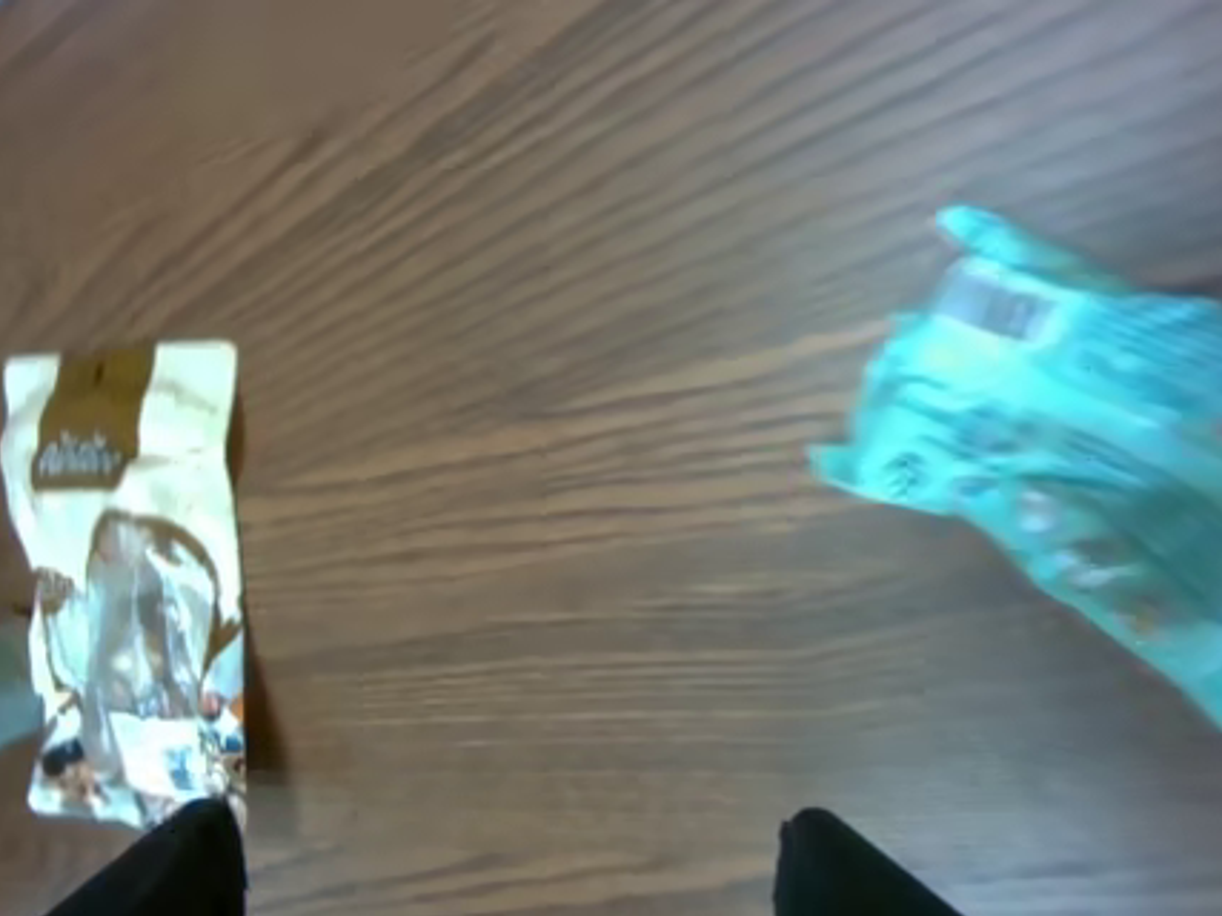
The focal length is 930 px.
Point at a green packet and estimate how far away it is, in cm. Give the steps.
Location: (1191, 485)
Opposite edges: (1059, 599), (1221, 306)
Span in the image = sqrt((1221 - 1059)^2 + (599 - 306)^2) = 335 px
Real span ≈ 7.4 cm
Depth = focal length * real span / span in the image = 930 * 7.4 / 335 = 20.5 cm
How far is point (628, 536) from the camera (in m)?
0.309
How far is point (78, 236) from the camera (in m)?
0.410
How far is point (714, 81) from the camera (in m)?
0.265
